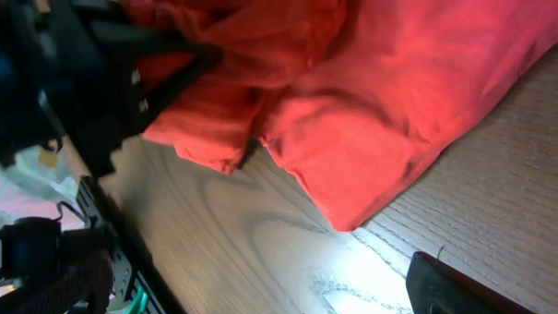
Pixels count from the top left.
Relative to the jaws, the side-to-side position of the orange cloth at pixel 356,109 is 2.7 inches to the right.
Along the tool axis, the orange cloth at pixel 356,109 sits beyond the tool tip by 5.6 inches.
